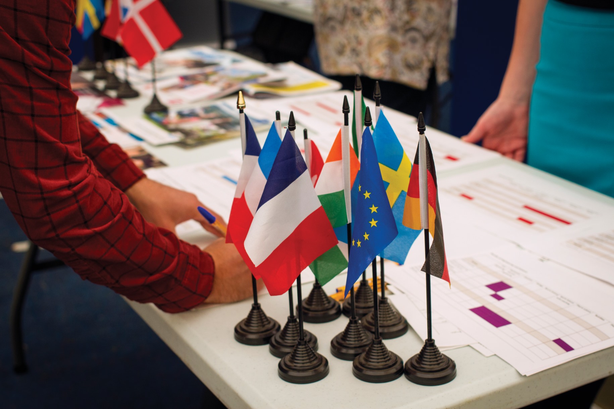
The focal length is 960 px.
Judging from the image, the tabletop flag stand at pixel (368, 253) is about 0.265 metres long.
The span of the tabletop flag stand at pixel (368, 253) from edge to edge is 0.048 metres.
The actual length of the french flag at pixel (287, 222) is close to 0.158 metres.
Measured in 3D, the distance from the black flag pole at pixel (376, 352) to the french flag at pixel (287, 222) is 0.158 metres.
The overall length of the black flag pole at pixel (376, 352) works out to 0.271 metres.
